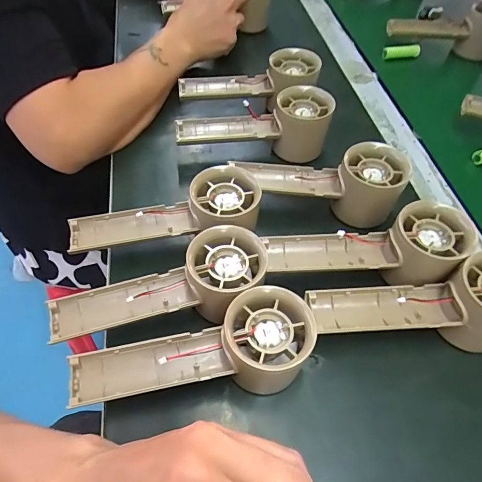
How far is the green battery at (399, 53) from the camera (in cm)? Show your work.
Endpoints: (382, 53), (420, 50)
Actual size: about 5.5 cm
Size in the image = sqrt((420 - 382)^2 + (53 - 50)^2) = 38 px
Focal length: about 370 px
Distance = focal length * actual size / size in the image = 370 * 5.5 / 38 = 53.6 cm
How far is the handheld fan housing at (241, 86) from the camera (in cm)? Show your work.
Endpoints: (180, 100), (321, 58)
Actual size: about 16.7 cm
Size in the image = sqrt((321 - 180)^2 + (100 - 58)^2) = 147 px
Distance = focal length * actual size / size in the image = 370 * 16.7 / 147 = 42.0 cm
